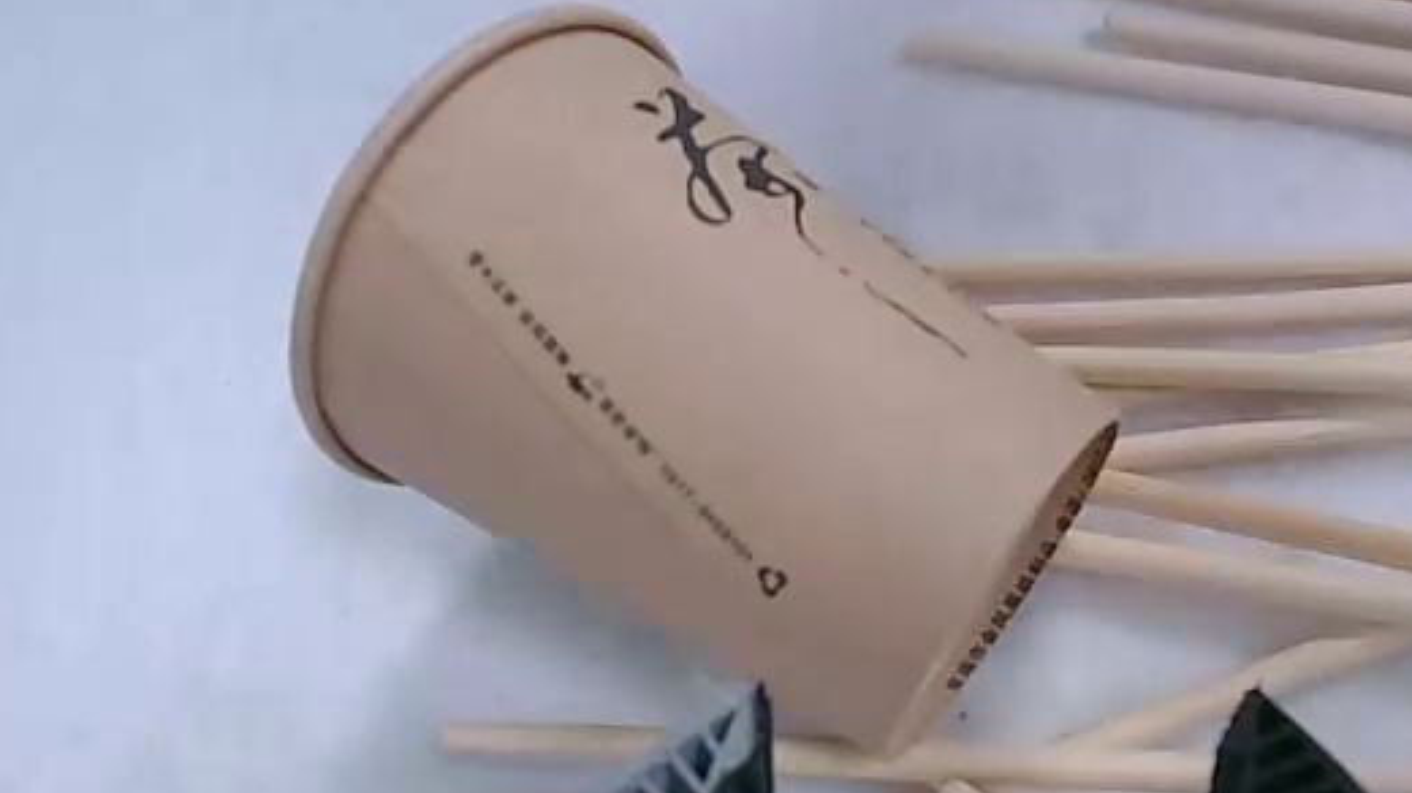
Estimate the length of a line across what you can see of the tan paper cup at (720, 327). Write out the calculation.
True size ≈ 5.0 cm
Edges: (564, 570), (813, 184)
Size in the image = √((813 − 564)² + (570 − 184)²) = 459 px
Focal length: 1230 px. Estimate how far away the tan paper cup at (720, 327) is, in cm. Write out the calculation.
Depth = focal length × true size ÷ size in the image = 1230 × 5.0 ÷ 459 = 13.4 cm
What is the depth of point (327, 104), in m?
0.229
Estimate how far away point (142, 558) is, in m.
0.205
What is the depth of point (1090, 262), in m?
0.181
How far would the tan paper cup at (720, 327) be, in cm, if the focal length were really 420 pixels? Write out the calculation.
Depth = focal length × true size ÷ size in the image = 420 × 5.0 ÷ 459 = 4.6 cm
